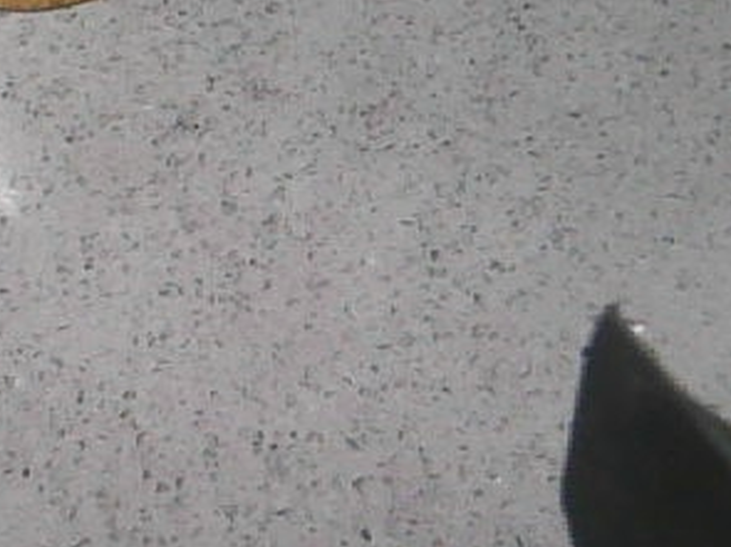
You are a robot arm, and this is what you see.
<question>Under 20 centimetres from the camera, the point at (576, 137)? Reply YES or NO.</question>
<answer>NO</answer>
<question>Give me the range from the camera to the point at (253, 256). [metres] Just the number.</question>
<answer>0.304</answer>
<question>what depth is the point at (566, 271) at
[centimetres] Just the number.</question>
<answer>31.5</answer>
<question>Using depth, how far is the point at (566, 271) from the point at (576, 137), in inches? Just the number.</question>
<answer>1.6</answer>
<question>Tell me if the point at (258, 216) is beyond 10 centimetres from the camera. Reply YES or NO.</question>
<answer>YES</answer>
